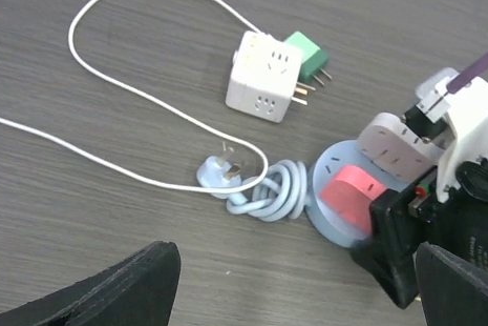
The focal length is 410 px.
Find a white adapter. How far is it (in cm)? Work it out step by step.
Pixel: (267, 64)
Endpoints: (258, 117), (281, 42)
Span in the image = sqrt((281 - 258)^2 + (117 - 42)^2) = 78 px
Physical span ≈ 7.2 cm
Depth = focal length * physical span / span in the image = 410 * 7.2 / 78 = 37.8 cm
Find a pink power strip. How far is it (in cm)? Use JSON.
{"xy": [351, 192], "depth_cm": 32.2}
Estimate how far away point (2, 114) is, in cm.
34.2
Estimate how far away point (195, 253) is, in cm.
34.9
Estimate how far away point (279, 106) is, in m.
0.380
